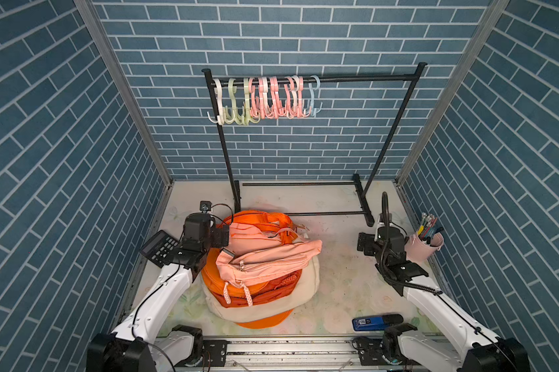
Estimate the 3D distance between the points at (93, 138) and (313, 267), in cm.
80.6
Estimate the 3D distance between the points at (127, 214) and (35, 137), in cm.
41.1
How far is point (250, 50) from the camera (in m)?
0.809
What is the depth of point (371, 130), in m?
1.060
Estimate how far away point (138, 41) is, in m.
0.792
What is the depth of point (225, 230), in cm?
77.7
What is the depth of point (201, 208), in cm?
72.1
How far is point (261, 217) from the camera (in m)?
0.950
